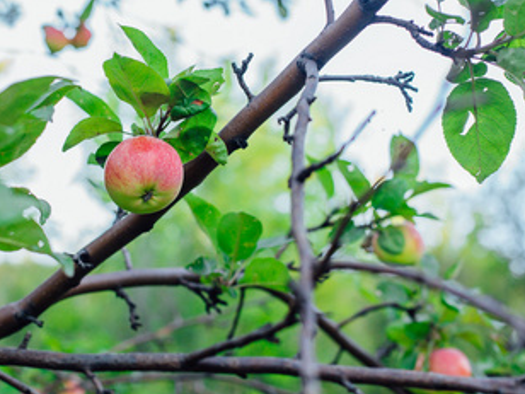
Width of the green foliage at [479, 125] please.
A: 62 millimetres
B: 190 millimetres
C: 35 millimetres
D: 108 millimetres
A
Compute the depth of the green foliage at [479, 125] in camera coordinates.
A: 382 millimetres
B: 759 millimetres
B
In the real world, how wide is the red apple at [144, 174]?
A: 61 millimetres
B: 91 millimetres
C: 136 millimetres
A
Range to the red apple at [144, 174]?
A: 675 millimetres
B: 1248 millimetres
A
